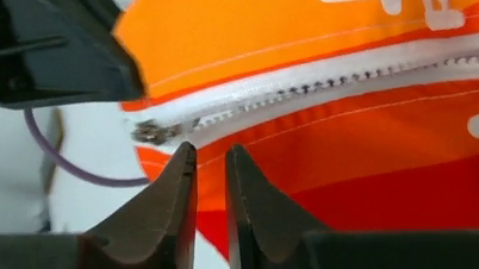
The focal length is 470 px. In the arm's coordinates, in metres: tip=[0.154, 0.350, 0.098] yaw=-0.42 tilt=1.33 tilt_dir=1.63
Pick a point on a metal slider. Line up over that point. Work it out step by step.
Metal slider: pixel (156, 132)
Where the gripper would land: (283, 155)
Offset right in the image ≈ -0.017 m
Offset up in the image ≈ 0.008 m
Image right, in the arm's axes = (cos(yaw), sin(yaw)) = (cos(-0.42), sin(-0.42)) = (0.913, -0.408)
Image up, in the arm's axes = (-sin(yaw), cos(yaw)) = (0.408, 0.913)
Move = offset right × image right + offset up × image up = -0.017 × (0.913, -0.408) + 0.008 × (0.408, 0.913) = (-0.012, 0.014) m
Target = tip + move = (0.154, 0.350) + (-0.012, 0.014) = (0.142, 0.364) m
Distance to move = √((-0.012)² + 0.014²) = 0.018 m
Already lined up (within 0.02 m)? 0.018 < 0.02, so yes
